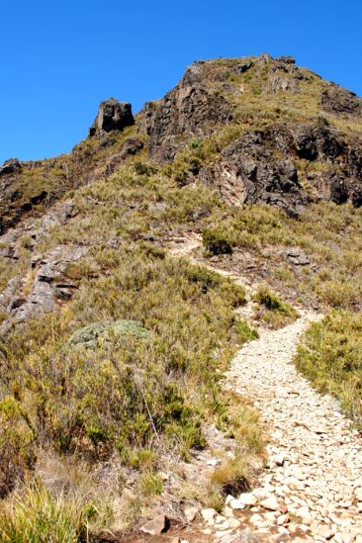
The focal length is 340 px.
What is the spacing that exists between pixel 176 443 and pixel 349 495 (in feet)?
7.25

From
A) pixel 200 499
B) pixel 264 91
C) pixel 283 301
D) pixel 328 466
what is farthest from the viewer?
pixel 264 91

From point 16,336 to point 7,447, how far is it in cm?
774

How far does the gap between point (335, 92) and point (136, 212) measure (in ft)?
142

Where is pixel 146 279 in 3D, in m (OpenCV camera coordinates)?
(-1.41, 0.32, 14.15)

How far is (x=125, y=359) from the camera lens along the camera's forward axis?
272 inches

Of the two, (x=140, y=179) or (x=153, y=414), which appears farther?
(x=140, y=179)

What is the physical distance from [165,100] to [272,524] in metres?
48.3

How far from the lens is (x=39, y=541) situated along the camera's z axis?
2.84 m

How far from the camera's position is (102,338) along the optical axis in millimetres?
7495

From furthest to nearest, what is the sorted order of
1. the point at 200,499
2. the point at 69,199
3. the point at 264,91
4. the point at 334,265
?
the point at 264,91 → the point at 69,199 → the point at 334,265 → the point at 200,499

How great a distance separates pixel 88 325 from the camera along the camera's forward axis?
10053 mm

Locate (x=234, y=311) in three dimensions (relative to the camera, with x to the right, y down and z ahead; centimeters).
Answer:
(207, 152, 1326)

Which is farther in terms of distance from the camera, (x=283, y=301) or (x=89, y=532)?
(x=283, y=301)

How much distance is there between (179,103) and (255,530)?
4442 centimetres

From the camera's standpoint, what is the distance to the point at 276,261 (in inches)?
708

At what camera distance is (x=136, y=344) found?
7734mm

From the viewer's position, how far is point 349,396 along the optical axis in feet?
20.7

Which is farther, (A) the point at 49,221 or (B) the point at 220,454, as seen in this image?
(A) the point at 49,221

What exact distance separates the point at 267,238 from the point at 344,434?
49.7 feet

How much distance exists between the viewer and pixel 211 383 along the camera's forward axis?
7296 mm

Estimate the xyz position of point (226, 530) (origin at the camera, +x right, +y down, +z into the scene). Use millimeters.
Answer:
(457, 2581, 3481)

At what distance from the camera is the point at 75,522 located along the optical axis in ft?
10.4
